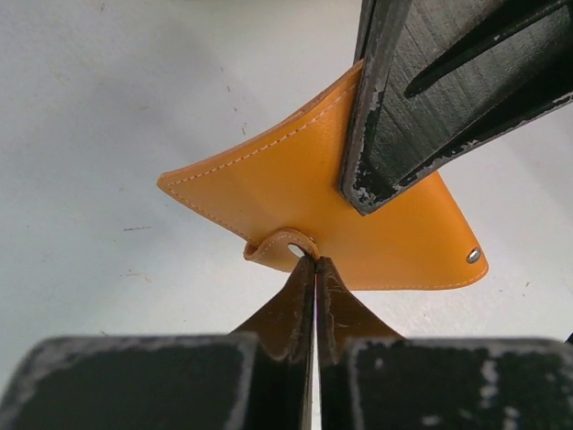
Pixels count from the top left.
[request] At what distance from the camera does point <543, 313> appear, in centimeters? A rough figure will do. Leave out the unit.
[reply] 29
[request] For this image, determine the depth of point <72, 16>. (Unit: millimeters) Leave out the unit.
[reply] 269
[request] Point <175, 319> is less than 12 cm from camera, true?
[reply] No.
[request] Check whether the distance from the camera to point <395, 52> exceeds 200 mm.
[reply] No.
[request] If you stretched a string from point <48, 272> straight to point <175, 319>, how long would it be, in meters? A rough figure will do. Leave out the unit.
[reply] 0.08
